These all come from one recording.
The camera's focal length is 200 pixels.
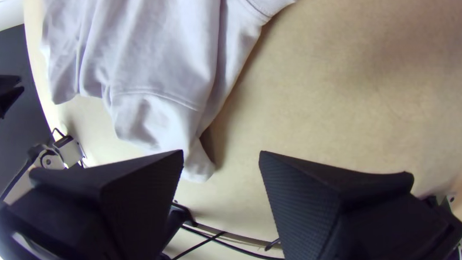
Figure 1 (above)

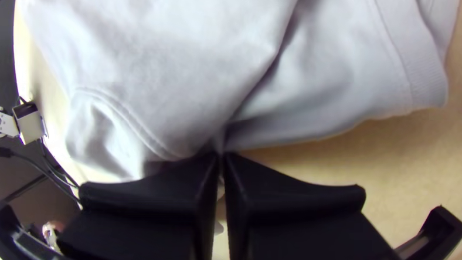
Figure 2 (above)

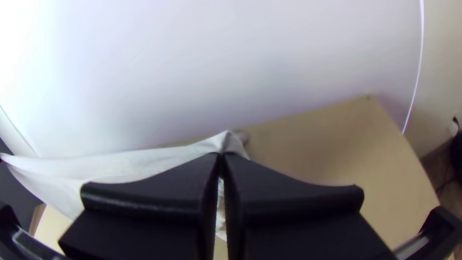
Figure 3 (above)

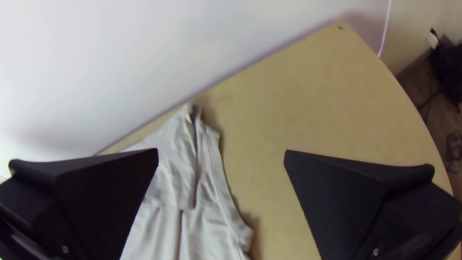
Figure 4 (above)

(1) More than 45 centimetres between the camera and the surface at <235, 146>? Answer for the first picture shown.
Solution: No
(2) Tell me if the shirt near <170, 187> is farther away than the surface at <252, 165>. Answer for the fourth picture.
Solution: Yes
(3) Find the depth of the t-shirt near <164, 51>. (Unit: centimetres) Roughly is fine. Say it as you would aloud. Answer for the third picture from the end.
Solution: Ten centimetres
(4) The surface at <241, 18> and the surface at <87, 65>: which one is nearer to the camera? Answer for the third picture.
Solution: The surface at <241, 18>
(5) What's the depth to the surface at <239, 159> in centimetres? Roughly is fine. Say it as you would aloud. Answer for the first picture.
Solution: Twenty centimetres
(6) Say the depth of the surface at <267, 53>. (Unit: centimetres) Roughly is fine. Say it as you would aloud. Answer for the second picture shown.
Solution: Eight centimetres
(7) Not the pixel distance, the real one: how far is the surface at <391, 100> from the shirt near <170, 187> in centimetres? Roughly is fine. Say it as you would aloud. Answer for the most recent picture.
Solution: Forty-four centimetres
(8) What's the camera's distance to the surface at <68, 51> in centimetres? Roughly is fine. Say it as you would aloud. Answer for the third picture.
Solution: Thirty-eight centimetres
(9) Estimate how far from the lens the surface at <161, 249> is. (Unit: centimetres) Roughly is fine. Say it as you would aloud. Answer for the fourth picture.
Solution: Thirty-four centimetres
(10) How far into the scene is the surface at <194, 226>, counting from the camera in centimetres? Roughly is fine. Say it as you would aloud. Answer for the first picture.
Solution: Thirty-one centimetres
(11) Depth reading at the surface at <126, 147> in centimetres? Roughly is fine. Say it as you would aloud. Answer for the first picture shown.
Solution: Twenty-eight centimetres
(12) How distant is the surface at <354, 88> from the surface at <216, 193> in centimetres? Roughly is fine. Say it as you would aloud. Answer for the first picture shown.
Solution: Nineteen centimetres
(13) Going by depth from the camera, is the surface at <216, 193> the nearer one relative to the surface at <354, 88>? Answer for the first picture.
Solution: No
